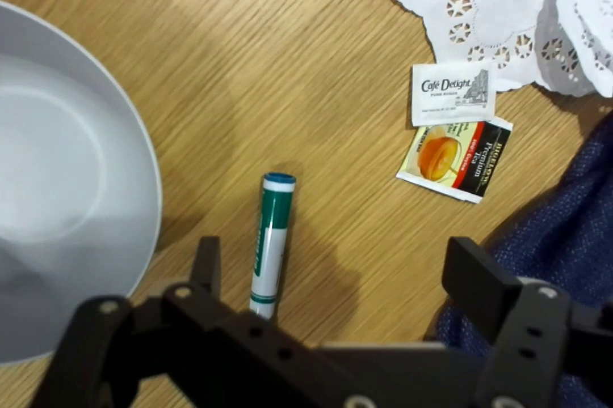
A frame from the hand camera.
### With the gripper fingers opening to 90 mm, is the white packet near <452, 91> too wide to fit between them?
Nope

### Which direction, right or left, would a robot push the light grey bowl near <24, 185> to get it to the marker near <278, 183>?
Right

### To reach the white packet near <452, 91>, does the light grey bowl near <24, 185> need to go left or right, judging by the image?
Right

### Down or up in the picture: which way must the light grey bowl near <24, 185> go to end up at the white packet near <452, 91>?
Up

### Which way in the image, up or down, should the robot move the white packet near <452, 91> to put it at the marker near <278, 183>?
Down

